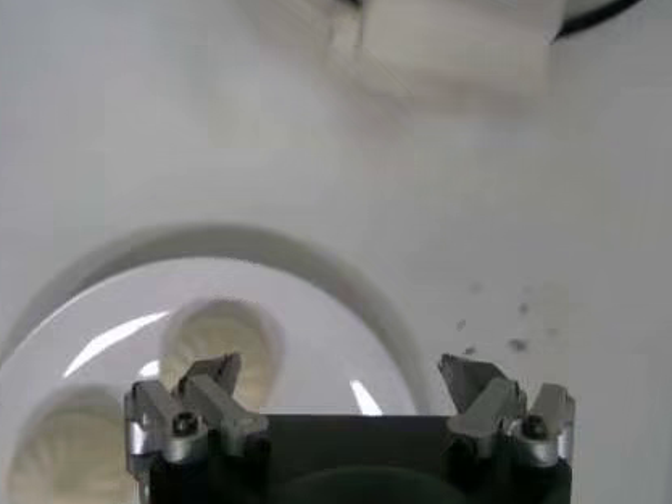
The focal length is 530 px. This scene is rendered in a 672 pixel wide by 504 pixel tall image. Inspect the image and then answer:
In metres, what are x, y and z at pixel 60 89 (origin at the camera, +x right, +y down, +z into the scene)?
(-0.199, -0.117, 0.369)

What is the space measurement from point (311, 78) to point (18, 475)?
1.162 ft

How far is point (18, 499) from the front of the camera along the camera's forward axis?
360mm

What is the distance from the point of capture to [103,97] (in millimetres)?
374

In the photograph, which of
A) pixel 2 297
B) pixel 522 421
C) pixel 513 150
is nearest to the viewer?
pixel 522 421

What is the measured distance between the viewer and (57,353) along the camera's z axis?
355 millimetres

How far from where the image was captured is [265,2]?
0.39 meters

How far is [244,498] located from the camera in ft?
0.43

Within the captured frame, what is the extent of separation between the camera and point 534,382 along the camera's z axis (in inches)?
16.90

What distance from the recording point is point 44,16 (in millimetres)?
367

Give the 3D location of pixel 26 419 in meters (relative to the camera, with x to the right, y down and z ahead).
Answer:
(-0.214, 0.116, 0.356)

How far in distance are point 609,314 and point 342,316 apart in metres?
0.23

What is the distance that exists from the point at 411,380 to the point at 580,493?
172 millimetres

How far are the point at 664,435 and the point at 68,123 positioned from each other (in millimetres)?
533

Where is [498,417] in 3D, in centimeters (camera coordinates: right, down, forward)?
(5.0, 5.1, 16.5)

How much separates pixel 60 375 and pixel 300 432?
273 millimetres

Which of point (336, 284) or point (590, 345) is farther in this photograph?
point (590, 345)

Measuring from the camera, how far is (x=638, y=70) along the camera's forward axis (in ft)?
1.46

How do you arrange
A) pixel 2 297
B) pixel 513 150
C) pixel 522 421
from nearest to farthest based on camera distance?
pixel 522 421, pixel 2 297, pixel 513 150

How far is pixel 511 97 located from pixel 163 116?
0.27 metres

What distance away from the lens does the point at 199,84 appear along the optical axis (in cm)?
38.5

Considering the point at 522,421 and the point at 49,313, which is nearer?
the point at 522,421

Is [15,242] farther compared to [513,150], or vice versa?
[513,150]
